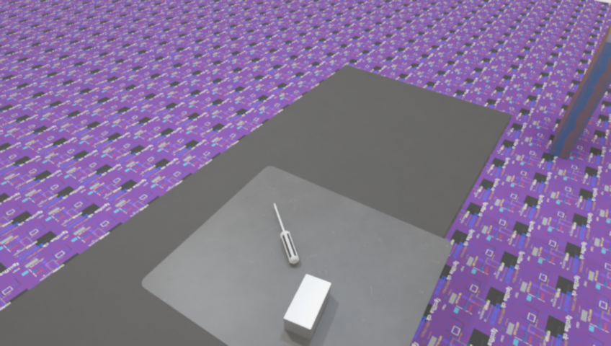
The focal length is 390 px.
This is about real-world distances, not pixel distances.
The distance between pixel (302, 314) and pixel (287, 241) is 6.3 inches.
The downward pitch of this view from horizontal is 41°.
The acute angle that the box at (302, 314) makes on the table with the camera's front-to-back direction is 23°.
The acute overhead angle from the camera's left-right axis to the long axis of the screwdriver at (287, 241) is 73°.
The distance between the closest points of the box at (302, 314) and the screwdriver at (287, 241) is 1.8 inches.
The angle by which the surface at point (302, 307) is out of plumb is 90°.
